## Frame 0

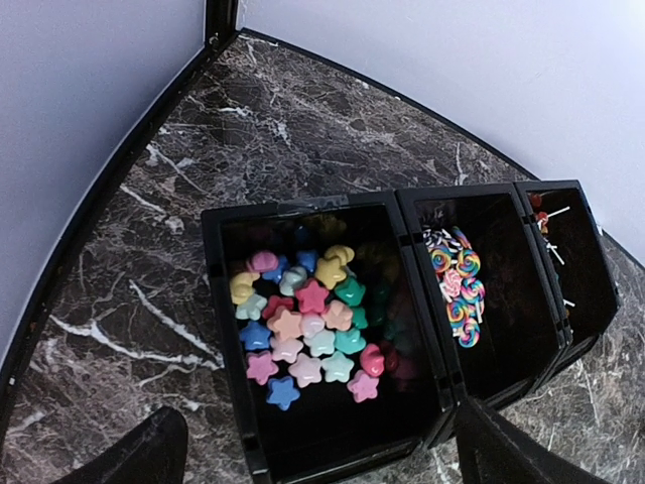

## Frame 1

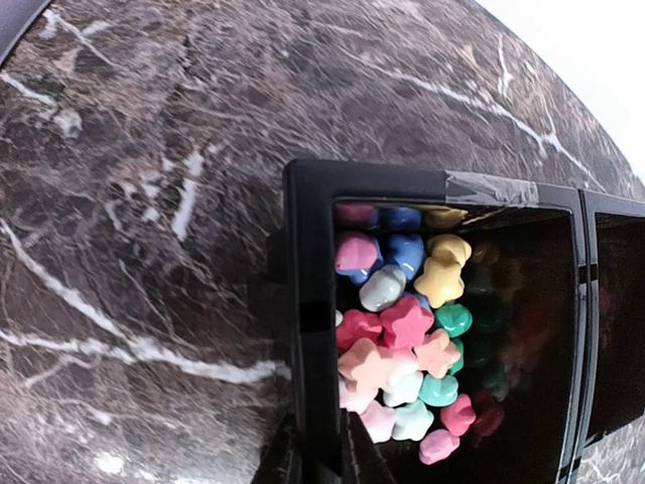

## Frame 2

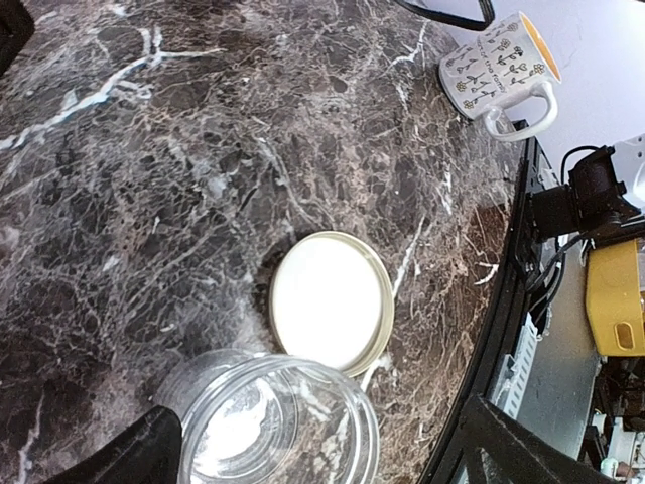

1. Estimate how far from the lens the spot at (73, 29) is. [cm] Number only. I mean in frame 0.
16.9
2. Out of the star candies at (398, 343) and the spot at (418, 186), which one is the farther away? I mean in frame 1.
star candies at (398, 343)
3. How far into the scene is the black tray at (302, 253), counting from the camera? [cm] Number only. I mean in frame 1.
7.7
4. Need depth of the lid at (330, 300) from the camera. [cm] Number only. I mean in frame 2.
19.9
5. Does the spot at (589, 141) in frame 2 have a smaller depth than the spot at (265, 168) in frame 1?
no
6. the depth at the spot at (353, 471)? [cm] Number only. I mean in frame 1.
6.5
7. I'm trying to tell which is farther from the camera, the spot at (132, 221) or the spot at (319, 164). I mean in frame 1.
spot at (132, 221)
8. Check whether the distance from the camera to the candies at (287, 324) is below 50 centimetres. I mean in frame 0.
yes
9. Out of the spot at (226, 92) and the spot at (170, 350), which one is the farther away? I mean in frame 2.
spot at (226, 92)
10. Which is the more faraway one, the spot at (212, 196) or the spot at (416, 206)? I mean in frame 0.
spot at (212, 196)
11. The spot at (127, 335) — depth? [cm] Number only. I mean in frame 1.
13.0
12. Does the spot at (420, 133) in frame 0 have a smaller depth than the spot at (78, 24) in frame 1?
no
